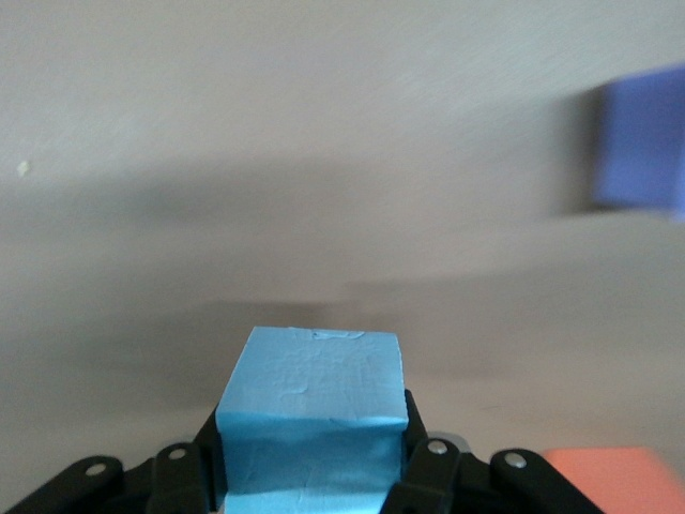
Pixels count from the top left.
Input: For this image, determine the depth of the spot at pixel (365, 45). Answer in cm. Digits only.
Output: 20.0
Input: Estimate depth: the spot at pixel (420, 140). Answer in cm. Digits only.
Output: 21.3
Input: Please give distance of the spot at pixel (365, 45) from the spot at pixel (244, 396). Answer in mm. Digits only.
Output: 168
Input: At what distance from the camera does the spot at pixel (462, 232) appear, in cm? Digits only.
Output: 22.7
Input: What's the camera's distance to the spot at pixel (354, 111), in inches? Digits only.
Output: 8.2
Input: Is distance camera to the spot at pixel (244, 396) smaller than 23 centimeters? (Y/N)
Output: Y
